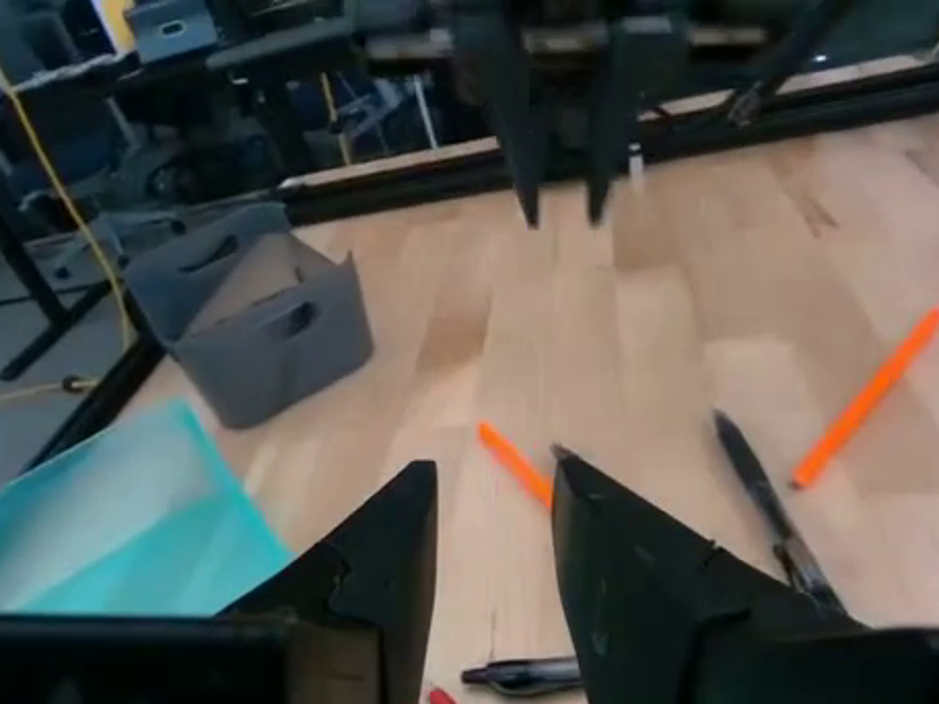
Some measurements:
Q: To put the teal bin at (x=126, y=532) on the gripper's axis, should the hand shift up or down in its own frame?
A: down
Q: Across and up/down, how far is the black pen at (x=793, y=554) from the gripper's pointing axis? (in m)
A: 0.139 m right, 0.109 m down
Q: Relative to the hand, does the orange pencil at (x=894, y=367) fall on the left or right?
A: right
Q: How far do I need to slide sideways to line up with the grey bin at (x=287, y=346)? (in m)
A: 0.110 m left
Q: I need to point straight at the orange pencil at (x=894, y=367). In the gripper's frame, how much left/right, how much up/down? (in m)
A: 0.231 m right, 0.059 m down
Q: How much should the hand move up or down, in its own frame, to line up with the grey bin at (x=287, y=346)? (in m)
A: 0.076 m down
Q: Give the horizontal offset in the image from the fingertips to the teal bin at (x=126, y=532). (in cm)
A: 19.9 cm left
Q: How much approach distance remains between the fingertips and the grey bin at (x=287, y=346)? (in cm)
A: ~32.5 cm
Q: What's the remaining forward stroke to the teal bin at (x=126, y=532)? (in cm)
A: ~25.0 cm
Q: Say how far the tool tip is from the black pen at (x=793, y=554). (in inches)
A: ~8.9 in
